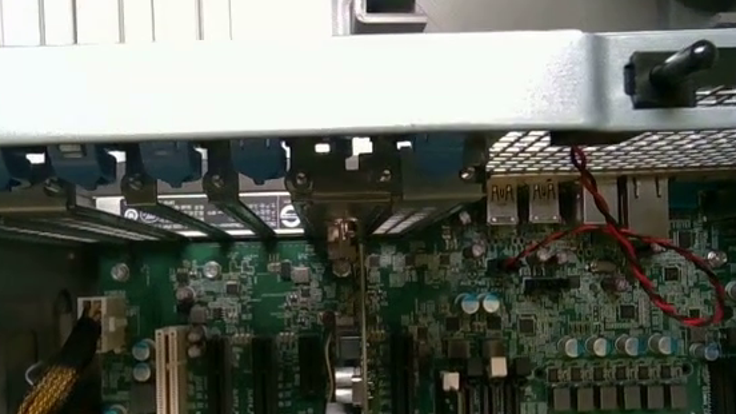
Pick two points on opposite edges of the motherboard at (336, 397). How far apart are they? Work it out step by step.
True span ≈ 27.7 cm
Edge pixels: (103, 397), (714, 397)
Span in the image = 714 - 103 = 611 px
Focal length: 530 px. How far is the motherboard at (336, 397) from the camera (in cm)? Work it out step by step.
Distance = focal length × true span / span in the image = 530 × 27.7 / 611 = 24.0 cm
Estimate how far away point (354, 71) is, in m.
0.088
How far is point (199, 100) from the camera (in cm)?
8.8
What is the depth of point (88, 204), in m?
0.138
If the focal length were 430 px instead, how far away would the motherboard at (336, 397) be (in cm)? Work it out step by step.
Distance = focal length × true span / span in the image = 430 × 27.7 / 611 = 19.5 cm
